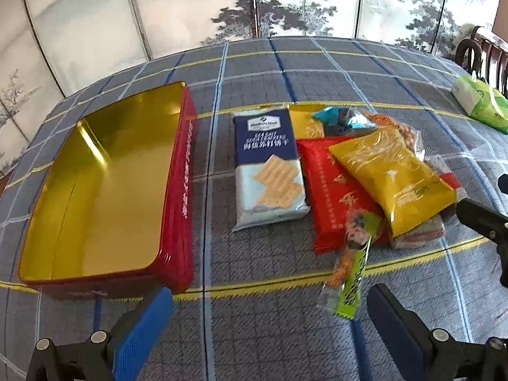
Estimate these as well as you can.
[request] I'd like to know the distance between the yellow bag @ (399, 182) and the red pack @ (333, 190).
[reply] 5.2 centimeters
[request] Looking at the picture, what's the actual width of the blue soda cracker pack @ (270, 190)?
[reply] 5.2 centimeters
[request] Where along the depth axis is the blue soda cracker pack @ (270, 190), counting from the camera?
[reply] 17.7 centimeters
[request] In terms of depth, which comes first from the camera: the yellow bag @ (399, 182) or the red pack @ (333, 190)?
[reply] the yellow bag
